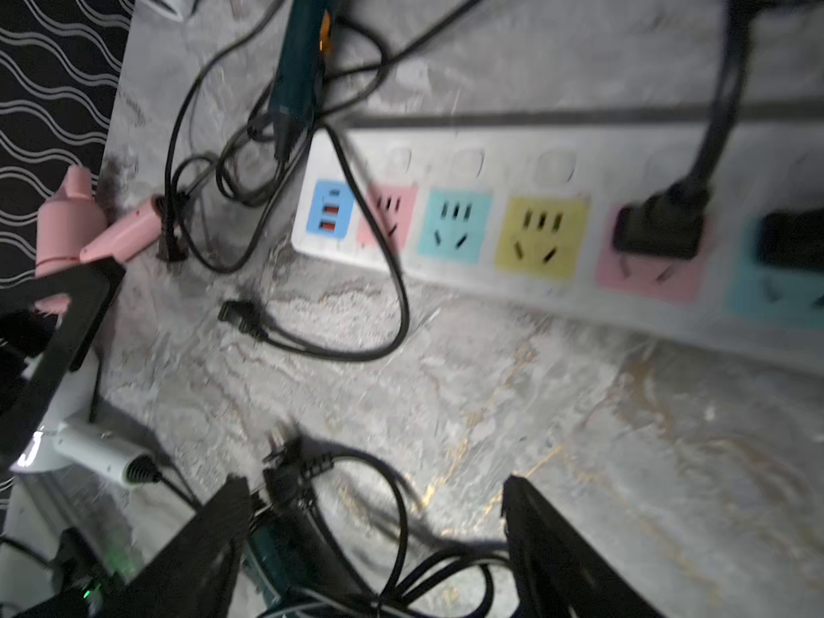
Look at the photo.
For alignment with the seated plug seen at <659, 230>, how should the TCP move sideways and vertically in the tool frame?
right 0.101 meters, up 0.052 meters
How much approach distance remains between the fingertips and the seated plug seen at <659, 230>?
0.067 meters
